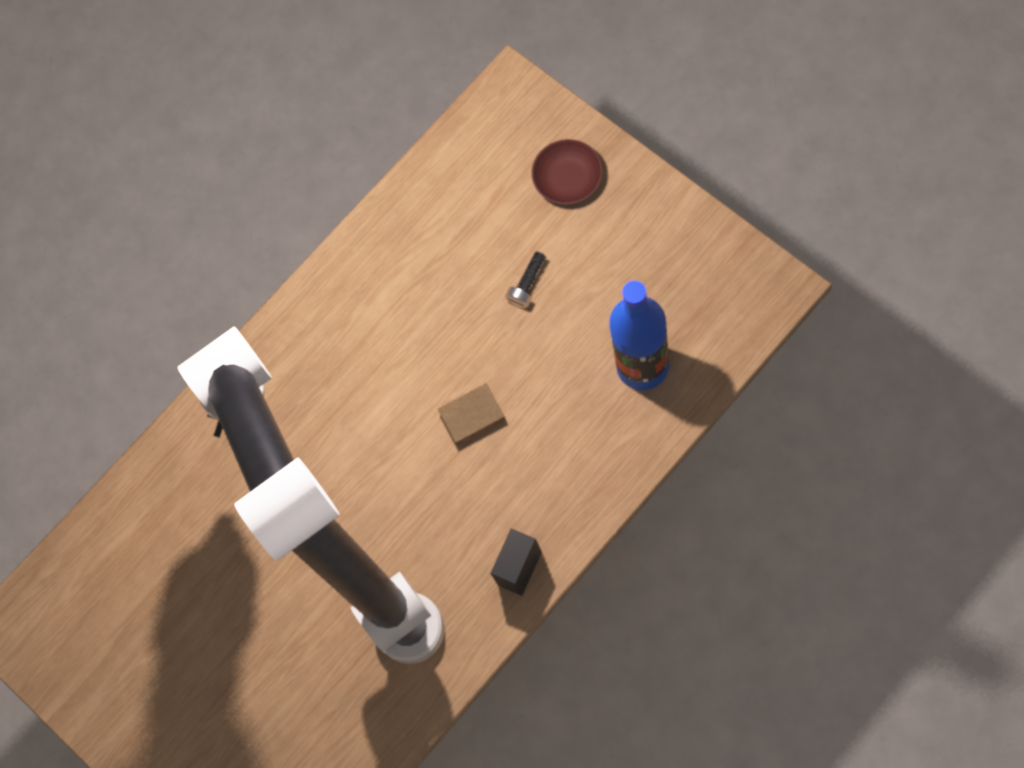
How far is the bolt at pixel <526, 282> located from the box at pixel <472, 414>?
approx. 0.21 m
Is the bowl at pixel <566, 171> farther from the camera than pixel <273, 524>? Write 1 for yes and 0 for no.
1
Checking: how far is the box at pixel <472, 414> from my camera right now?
approx. 2.33 m
